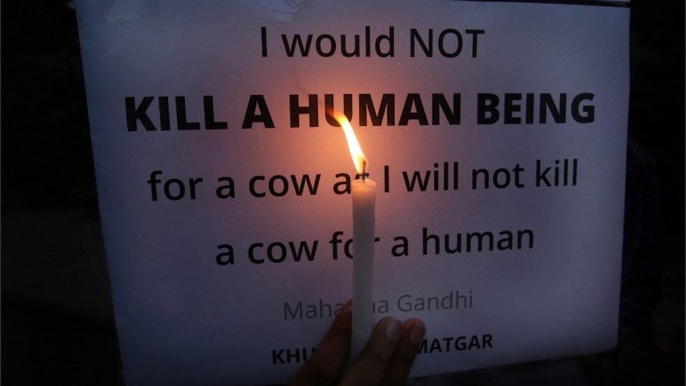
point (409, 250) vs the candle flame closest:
candle flame
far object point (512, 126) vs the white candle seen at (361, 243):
point (512, 126)
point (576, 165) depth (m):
0.350
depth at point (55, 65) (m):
0.352
